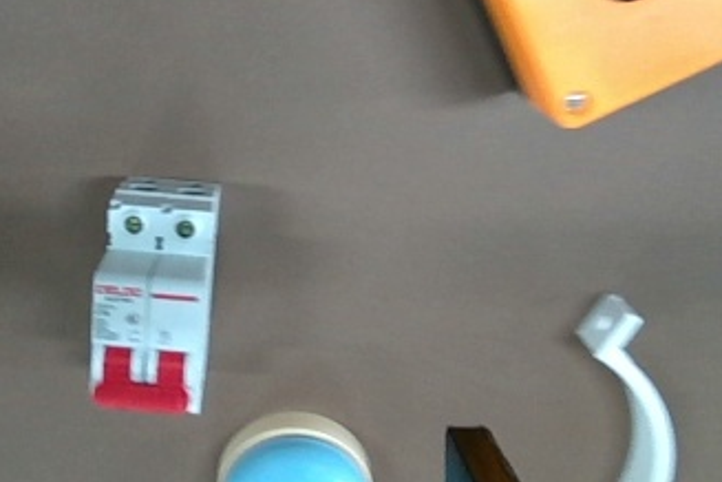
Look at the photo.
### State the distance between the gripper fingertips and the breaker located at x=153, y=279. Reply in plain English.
About 11.6 cm from the breaker located at x=153, y=279.

